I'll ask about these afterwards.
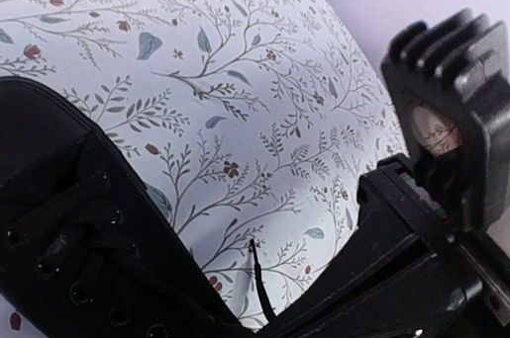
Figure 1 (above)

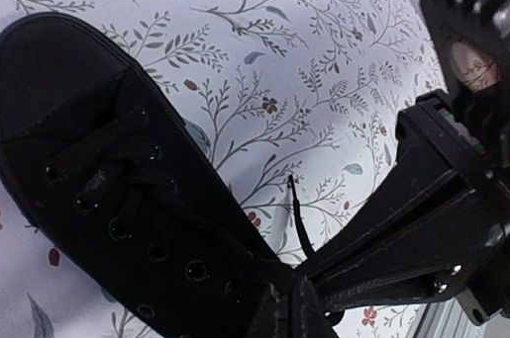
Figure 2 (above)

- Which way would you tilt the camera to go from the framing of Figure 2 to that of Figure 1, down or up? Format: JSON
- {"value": "up"}
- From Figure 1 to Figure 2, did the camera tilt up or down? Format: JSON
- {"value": "down"}
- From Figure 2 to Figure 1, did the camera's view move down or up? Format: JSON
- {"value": "up"}
